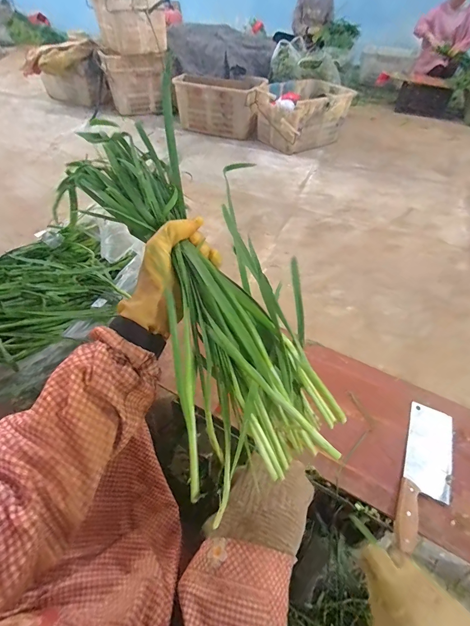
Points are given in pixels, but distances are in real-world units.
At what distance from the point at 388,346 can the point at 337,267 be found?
51.1 centimetres

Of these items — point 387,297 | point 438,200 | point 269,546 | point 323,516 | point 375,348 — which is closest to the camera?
point 269,546

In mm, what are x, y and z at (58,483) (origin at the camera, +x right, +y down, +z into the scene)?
(-155, 150, 279)

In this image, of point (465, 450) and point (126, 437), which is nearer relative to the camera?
point (126, 437)

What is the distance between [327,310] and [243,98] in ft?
6.43

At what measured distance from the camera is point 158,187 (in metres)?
0.39

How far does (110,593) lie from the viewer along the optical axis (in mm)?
414

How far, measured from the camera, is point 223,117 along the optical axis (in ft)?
8.37

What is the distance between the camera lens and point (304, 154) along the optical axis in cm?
246.6

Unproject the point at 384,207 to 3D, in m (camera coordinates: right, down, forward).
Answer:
(0.924, -0.654, 1.962)

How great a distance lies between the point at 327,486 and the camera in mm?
591

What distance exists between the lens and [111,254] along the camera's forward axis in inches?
32.23

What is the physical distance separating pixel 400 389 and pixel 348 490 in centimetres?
24.6

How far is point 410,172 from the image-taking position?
90.57 inches

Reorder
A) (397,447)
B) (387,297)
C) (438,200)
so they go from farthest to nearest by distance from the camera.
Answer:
(438,200), (387,297), (397,447)

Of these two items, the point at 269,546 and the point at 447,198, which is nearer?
the point at 269,546

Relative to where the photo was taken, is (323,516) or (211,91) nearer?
(323,516)

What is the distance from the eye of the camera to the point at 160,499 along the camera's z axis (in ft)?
1.84

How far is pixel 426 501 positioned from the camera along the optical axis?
1.853ft

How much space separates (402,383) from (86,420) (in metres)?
0.65

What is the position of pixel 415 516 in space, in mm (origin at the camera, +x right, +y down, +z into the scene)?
(301, 340, 530)

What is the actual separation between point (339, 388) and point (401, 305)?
879 mm

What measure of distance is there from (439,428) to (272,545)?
1.434 feet
